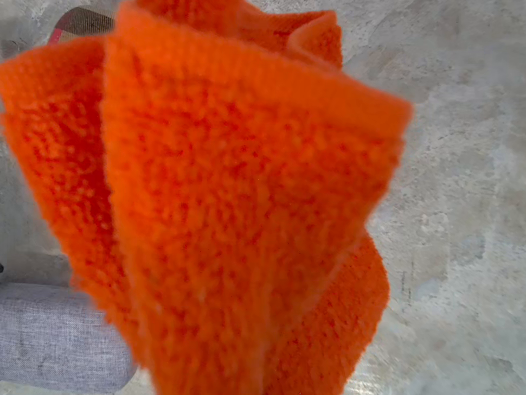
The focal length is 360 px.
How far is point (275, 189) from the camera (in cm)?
6.7
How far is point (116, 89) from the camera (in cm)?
6.4
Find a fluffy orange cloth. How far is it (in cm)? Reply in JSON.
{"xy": [203, 149], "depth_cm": 6.4}
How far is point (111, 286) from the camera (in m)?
0.074
